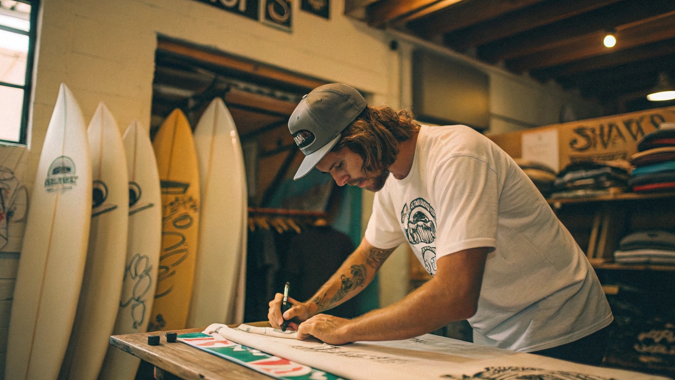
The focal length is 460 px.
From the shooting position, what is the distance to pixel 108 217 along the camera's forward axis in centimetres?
227

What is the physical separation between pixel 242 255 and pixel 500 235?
1765 mm

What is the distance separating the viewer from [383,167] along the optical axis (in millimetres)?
1391

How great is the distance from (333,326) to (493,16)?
117 inches

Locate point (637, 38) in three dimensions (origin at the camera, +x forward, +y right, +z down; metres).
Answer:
(3.70, 2.43, -1.23)

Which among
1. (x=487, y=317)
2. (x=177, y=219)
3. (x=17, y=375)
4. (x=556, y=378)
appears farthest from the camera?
(x=177, y=219)

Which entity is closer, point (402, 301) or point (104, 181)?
point (402, 301)

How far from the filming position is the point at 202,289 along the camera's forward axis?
254cm

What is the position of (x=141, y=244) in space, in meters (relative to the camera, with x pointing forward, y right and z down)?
(2.35, -1.00, 0.28)

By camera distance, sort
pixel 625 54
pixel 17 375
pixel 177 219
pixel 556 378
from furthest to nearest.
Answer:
pixel 625 54 > pixel 177 219 > pixel 17 375 > pixel 556 378

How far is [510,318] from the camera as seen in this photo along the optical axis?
50.5 inches

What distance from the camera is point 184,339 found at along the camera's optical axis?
1238 millimetres

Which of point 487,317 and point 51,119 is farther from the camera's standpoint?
point 51,119

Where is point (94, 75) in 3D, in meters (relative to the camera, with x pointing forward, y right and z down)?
(2.39, -1.26, -0.59)

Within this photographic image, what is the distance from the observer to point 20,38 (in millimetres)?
2339

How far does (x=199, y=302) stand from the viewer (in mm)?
2520

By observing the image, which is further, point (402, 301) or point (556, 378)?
point (402, 301)

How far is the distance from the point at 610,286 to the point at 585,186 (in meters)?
0.67

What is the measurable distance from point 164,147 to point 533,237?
2.14 metres

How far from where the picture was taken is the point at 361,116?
137cm

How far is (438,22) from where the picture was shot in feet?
12.3

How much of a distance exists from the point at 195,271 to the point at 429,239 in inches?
64.7

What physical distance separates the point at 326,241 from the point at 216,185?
0.83m
